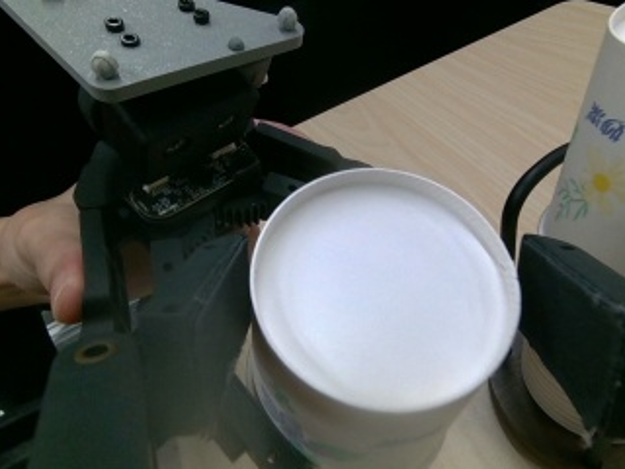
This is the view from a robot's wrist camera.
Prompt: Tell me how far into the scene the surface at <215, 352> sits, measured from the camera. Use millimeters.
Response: 77 mm

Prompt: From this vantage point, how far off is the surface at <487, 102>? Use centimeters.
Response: 41.9 cm

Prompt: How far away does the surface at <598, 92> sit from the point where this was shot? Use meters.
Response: 0.110 m

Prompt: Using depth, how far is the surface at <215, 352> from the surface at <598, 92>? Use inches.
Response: 4.6 in

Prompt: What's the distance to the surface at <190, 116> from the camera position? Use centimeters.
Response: 13.5 cm

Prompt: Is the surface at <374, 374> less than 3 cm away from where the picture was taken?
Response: no

